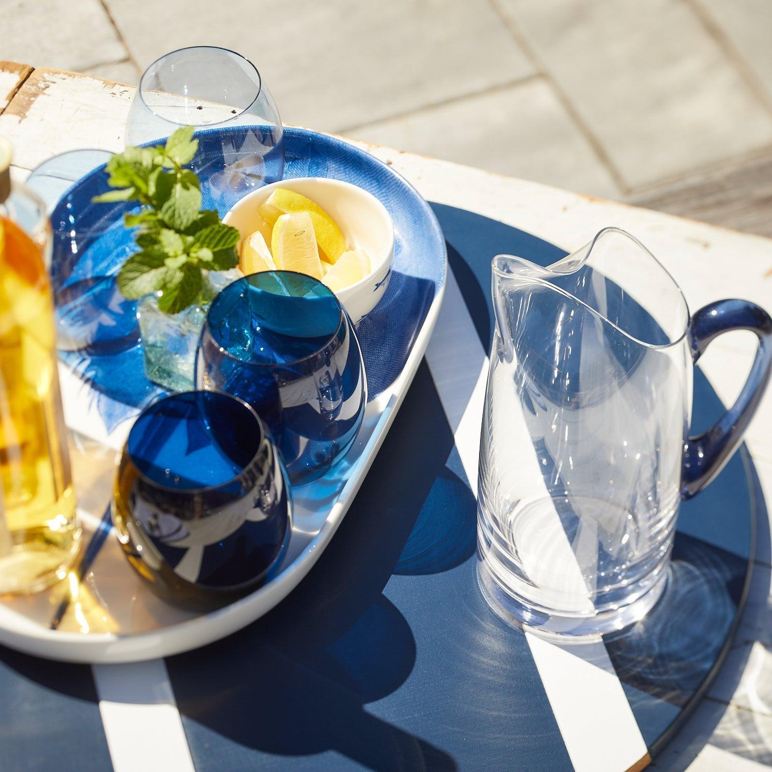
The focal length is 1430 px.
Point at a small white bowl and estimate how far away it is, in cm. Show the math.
Pixel: (352, 225)
Edges: (266, 186), (391, 268)
Span in pixels = √((391 - 266)² + (268 - 186)²) = 149 px
Real span ≈ 10.3 cm
Depth = focal length × real span / span in pixels = 1430 × 10.3 / 149 = 98.9 cm
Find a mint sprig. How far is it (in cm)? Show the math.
Pixel: (168, 223)
Edges: (153, 147), (185, 307)
Span in pixels = √((185 - 153)² + (307 - 147)²) = 163 px
Real span ≈ 9.5 cm
Depth = focal length × real span / span in pixels = 1430 × 9.5 / 163 = 83.3 cm
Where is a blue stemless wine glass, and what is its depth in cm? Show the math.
Pixel: (202, 500)
Edges: (190, 392), (213, 608)
Span in pixels = √((213 - 190)² + (608 - 392)²) = 217 px
Real span ≈ 12.2 cm
Depth = focal length × real span / span in pixels = 1430 × 12.2 / 217 = 80.4 cm
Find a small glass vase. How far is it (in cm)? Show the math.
Pixel: (177, 334)
Edges: (152, 380), (212, 272)
Span in pixels = √((212 - 152)² + (380 - 272)²) = 124 px
Real span ≈ 7.8 cm
Depth = focal length × real span / span in pixels = 1430 × 7.8 / 124 = 90.0 cm
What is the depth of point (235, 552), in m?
0.79
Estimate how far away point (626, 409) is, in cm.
90.1
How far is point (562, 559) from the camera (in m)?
0.90
